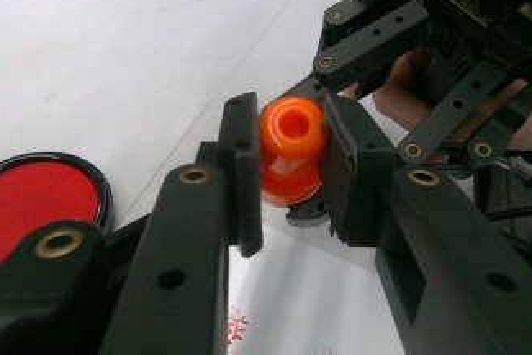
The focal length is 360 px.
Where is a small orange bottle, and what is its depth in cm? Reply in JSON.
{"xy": [292, 138], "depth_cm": 9.6}
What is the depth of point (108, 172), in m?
0.202
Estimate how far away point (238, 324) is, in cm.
16.9
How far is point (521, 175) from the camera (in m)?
1.317
